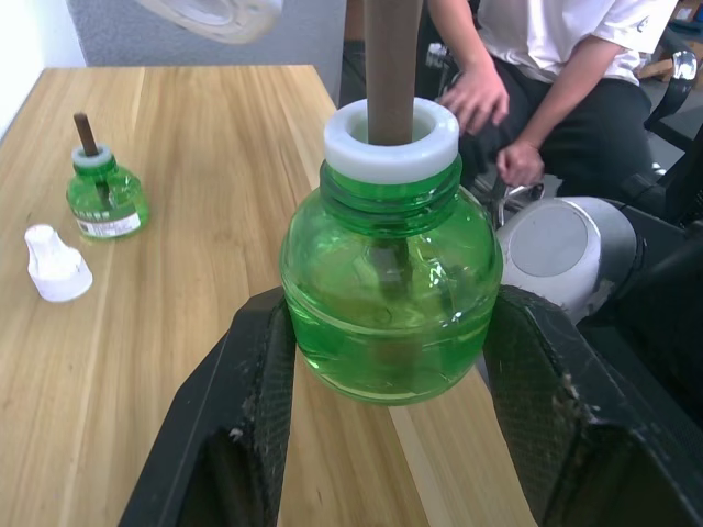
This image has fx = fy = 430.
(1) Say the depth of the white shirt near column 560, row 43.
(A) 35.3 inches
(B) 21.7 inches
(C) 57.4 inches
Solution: A
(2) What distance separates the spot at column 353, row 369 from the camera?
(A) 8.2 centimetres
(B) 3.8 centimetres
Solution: A
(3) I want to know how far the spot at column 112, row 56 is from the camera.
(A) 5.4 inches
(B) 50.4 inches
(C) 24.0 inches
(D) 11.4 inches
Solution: C
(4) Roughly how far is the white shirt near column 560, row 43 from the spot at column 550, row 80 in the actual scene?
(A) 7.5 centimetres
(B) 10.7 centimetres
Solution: A
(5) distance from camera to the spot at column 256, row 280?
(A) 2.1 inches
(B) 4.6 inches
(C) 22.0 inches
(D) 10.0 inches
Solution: D
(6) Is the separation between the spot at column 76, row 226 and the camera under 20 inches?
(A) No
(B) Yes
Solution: B
